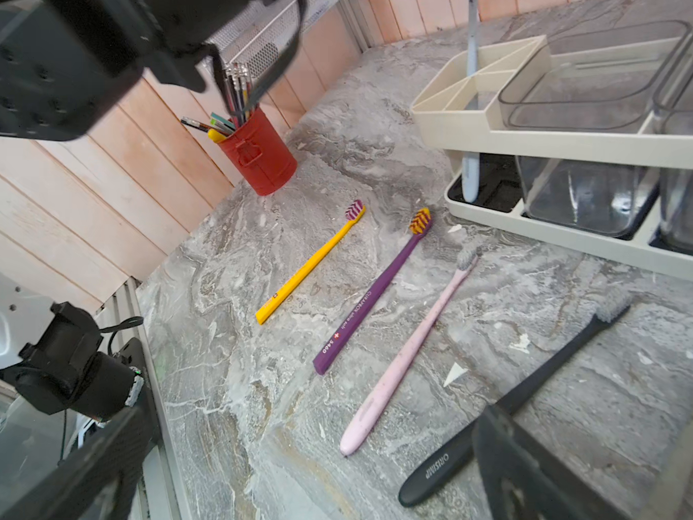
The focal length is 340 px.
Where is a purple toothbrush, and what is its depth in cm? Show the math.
Position in the image: (421, 221)
Opposite edges: (315, 370), (429, 211)
Apparent span = sqrt((429 - 315)**2 + (370 - 211)**2) = 196 px
Physical span ~ 18.2 cm
Depth = focal length * physical span / apparent span = 340 * 18.2 / 196 = 31.6 cm
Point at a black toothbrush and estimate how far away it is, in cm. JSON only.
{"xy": [445, 462], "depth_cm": 21.1}
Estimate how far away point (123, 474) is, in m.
0.084
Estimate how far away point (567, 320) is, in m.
0.230
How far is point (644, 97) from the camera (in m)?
0.176
